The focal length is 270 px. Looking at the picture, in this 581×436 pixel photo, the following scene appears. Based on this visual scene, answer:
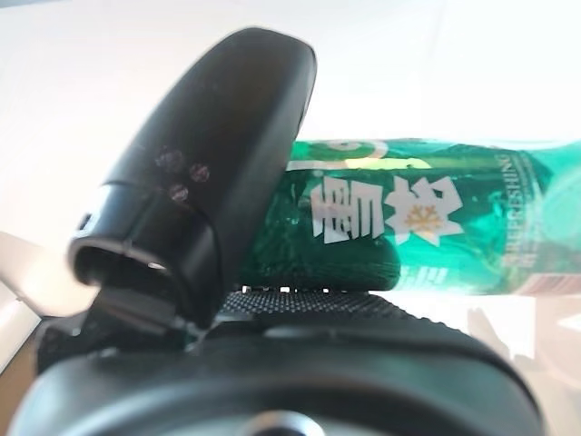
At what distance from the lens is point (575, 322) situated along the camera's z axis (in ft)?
0.398

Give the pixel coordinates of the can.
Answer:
(437, 219)

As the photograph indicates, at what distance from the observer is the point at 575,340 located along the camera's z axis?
120 mm
